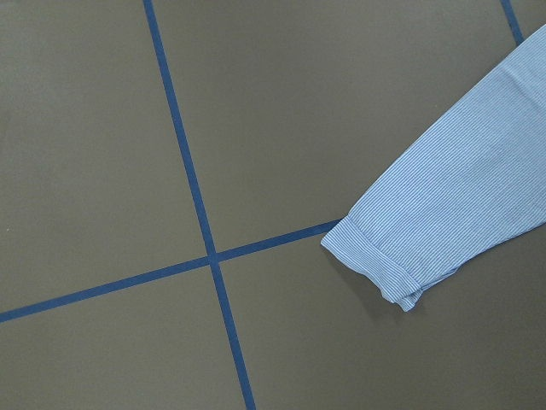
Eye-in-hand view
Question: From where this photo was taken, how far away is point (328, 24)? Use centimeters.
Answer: Approx. 46 cm

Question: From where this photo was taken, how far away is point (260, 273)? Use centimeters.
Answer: Approx. 43 cm

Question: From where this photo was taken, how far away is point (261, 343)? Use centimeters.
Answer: Approx. 42 cm

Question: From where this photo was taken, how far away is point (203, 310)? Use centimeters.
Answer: Approx. 43 cm

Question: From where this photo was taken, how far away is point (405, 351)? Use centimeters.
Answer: Approx. 42 cm

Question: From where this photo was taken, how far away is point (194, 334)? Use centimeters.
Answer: Approx. 43 cm

